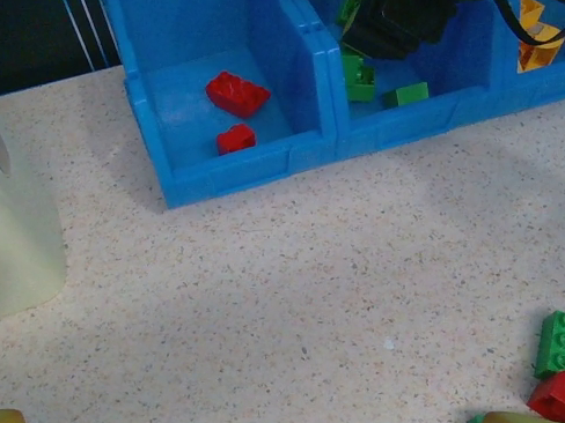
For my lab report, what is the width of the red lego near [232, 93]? I'd estimate 3.7 cm.
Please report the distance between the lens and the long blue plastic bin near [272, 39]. Roughly 42.6 cm.
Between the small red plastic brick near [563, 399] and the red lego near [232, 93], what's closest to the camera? I'd say the small red plastic brick.
